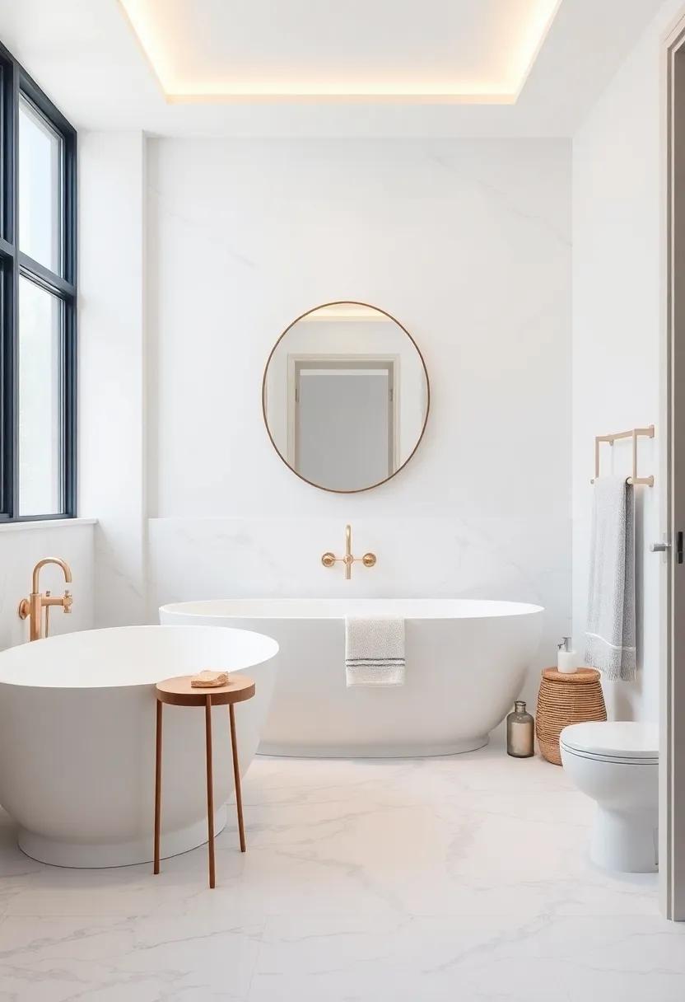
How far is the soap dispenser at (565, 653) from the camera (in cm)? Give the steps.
Edges: (567, 636), (567, 674)
Real span ≈ 15.4 cm
Span in pixels = 674 - 636 = 38 px
Focal length ≈ 880 px
Distance = focal length * real span / span in pixels = 880 * 15.4 / 38 = 356.6 cm
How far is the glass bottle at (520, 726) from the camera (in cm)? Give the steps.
Edges: (520, 700), (520, 758)
Real span ≈ 24.2 cm
Span in pixels = 758 - 700 = 58 px
Distance = focal length * real span / span in pixels = 880 * 24.2 / 58 = 367.2 cm
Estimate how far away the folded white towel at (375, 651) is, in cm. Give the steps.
Edges: (375, 617), (375, 686)
Real span ≈ 27.0 cm
Span in pixels = 686 - 617 = 69 px
Distance = focal length * real span / span in pixels = 880 * 27.0 / 69 = 344.3 cm
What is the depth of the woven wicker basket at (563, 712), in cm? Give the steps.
Edges: (555, 667), (555, 765)
Real span ≈ 39.4 cm
Span in pixels = 765 - 667 = 98 px
Distance = focal length * real span / span in pixels = 880 * 39.4 / 98 = 353.8 cm
